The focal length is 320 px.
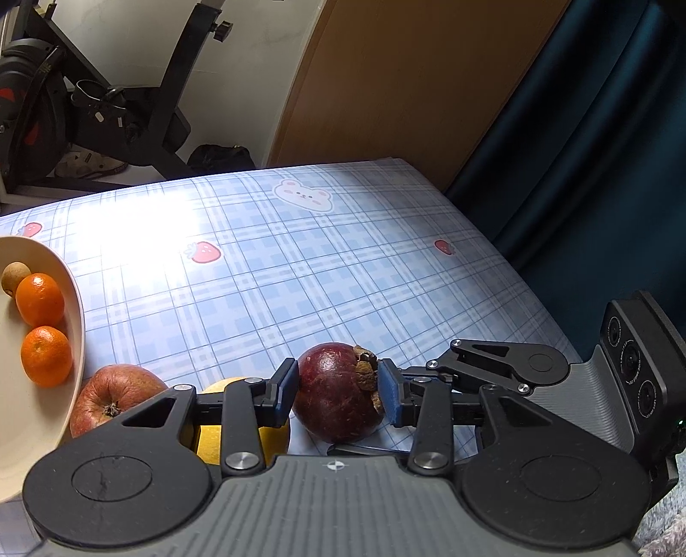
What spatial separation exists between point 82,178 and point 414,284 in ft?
3.74

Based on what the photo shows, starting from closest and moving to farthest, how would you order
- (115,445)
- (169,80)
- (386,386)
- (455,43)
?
(115,445)
(386,386)
(455,43)
(169,80)

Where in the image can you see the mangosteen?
(336, 392)

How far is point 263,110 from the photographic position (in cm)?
95.7

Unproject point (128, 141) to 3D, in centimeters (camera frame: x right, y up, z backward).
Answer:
(-55.8, 39.4, -65.7)

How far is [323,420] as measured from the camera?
0.468 ft

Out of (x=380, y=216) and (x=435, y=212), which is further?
(x=435, y=212)

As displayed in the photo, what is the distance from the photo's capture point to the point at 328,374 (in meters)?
0.15

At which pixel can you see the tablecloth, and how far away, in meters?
(300,274), 0.263 meters

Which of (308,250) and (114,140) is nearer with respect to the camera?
(308,250)

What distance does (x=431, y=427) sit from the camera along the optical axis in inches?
2.91

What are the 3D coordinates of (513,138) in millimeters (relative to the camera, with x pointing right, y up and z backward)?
(294, 249, -430)

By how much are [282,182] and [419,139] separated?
26.2 centimetres

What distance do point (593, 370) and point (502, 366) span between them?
64 millimetres

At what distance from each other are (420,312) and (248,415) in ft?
0.75

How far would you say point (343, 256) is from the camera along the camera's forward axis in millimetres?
294

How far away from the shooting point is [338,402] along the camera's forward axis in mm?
143

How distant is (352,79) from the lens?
0.38 meters

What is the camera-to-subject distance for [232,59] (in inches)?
31.04
